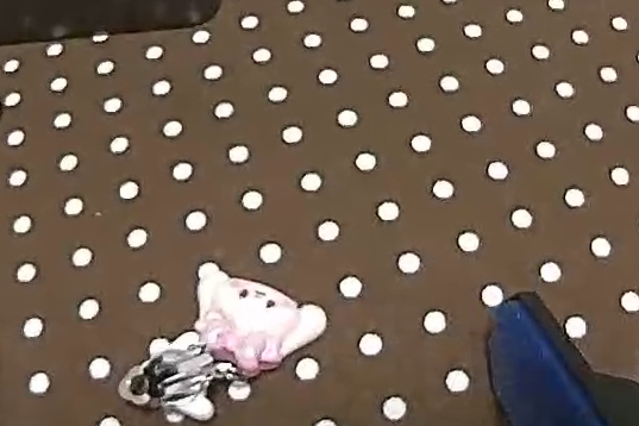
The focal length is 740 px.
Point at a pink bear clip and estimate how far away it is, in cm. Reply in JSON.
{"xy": [252, 327], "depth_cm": 12.2}
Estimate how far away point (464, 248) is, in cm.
13.1
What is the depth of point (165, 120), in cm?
16.2
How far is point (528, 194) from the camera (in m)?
0.134
